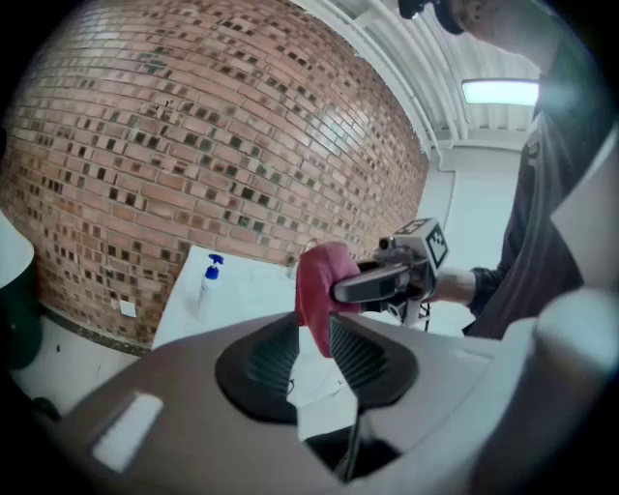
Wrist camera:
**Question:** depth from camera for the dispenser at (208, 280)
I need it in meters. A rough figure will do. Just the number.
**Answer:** 0.28

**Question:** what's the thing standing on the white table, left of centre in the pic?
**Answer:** It's a white spray bottle with a blue trigger top.

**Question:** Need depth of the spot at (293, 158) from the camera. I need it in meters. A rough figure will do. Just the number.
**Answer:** 0.65

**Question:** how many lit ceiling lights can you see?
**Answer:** There is one lit ceiling light.

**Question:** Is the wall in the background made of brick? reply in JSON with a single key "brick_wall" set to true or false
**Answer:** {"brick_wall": true}

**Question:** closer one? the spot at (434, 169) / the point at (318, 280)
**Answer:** point at (318, 280)

